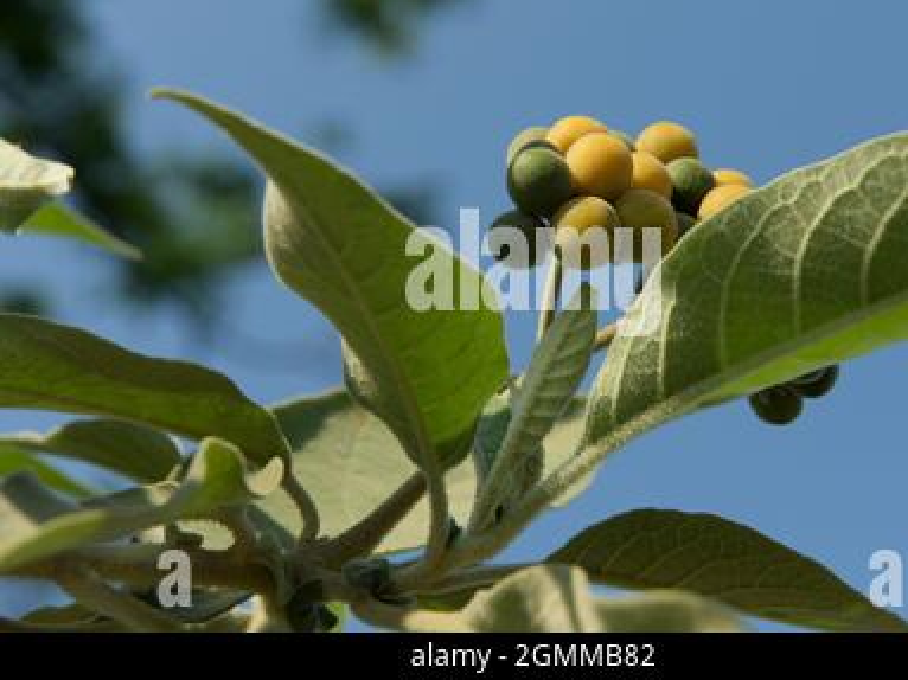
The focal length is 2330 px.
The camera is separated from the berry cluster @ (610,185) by 415 millimeters.
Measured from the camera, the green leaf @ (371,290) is 358 millimeters away.
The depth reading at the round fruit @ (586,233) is 408 millimeters.
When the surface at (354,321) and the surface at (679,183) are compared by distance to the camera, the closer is the surface at (354,321).
